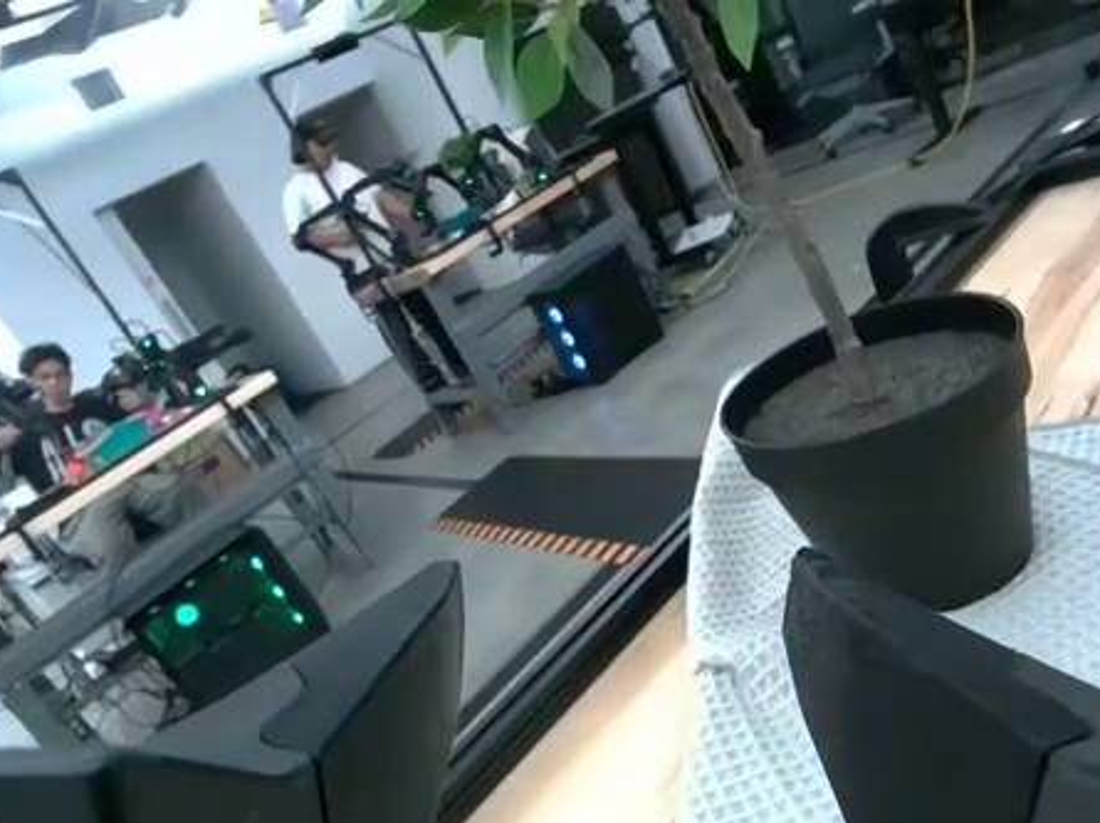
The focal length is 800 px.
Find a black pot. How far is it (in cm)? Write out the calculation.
Pixel: (901, 495)
Endpoints: (743, 455), (1027, 451)
Apparent span = √((1027 - 743)² + (455 - 451)²) = 284 px
Real span ≈ 10.5 cm
Distance = focal length × real span / apparent span = 800 × 10.5 / 284 = 29.6 cm
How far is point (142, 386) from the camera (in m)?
2.835
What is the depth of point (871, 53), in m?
4.257
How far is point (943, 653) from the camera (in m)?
0.074
